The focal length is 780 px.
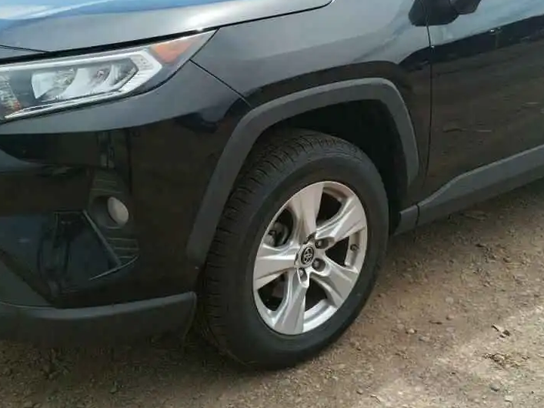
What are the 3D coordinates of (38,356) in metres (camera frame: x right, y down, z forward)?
(-0.82, 0.53, 2.83)

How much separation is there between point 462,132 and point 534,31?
0.58 m

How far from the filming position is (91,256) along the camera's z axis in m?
2.18

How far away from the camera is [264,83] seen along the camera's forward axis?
2323 millimetres

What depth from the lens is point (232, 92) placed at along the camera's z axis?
2.25 m

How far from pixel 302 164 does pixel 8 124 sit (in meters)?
0.89

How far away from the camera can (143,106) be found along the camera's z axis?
2.12 m

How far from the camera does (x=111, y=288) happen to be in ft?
7.27

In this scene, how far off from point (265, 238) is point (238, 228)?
0.17 meters

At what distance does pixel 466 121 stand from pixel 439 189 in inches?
11.3

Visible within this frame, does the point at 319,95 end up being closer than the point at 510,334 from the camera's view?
Yes

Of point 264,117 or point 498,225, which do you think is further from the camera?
point 498,225

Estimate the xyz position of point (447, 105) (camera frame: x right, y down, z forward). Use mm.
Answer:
(660, -371, 2906)

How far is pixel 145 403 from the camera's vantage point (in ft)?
8.51

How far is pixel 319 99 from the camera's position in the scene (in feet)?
8.14

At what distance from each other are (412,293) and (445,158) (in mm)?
644

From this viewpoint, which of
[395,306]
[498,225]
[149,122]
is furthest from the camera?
[498,225]

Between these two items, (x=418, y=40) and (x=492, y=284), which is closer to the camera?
(x=418, y=40)

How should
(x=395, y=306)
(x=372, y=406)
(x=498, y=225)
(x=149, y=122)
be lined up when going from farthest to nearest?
(x=498, y=225) → (x=395, y=306) → (x=372, y=406) → (x=149, y=122)

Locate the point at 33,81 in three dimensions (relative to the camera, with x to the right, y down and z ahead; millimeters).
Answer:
(-644, -332, 2113)

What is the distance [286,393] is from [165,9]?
51.2 inches

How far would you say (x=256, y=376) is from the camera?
271 cm

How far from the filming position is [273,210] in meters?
2.44
